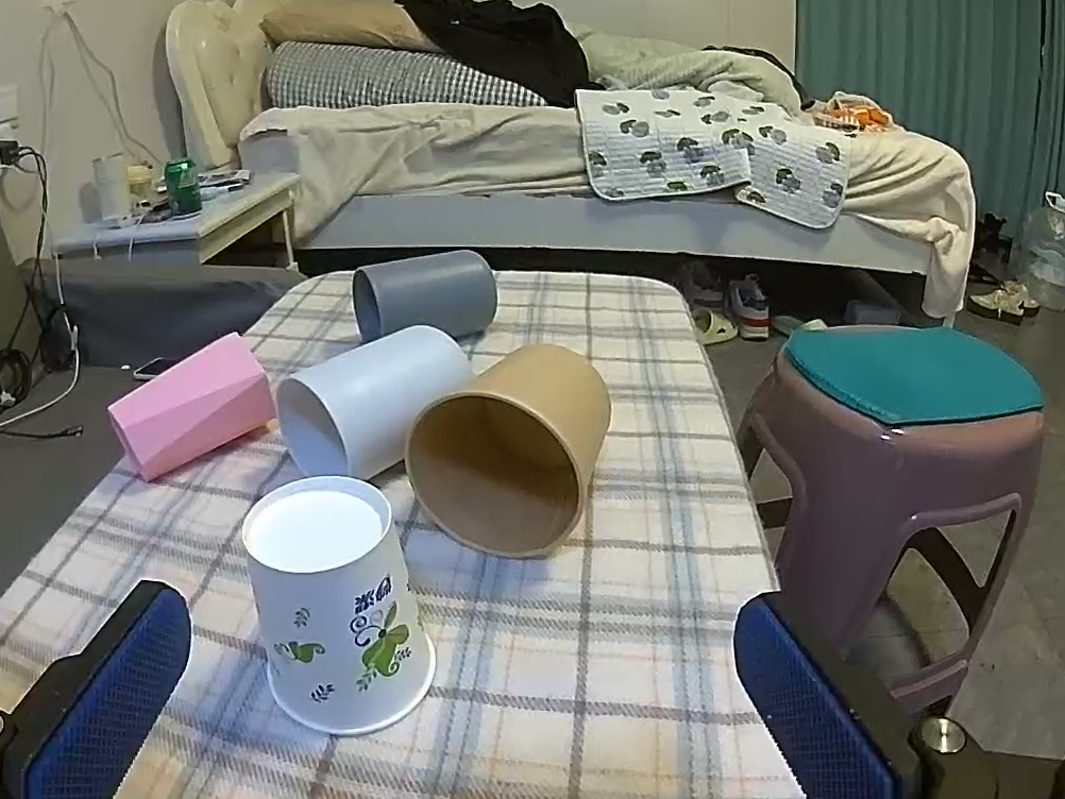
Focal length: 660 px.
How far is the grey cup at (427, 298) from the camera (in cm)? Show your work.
Physical size: about 11.7 cm
Edges: (355, 310), (495, 287)
Apparent size = sqrt((495 - 355)^2 + (310 - 287)^2) = 142 px
Distance = focal length * physical size / apparent size = 660 * 11.7 / 142 = 54.4 cm
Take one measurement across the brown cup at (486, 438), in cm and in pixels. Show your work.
Physical size: about 8.5 cm
Edges: (417, 417), (593, 470)
Apparent size = sqrt((593 - 417)^2 + (470 - 417)^2) = 184 px
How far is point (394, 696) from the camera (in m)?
0.230
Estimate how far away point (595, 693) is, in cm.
24.0
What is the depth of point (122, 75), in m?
1.283
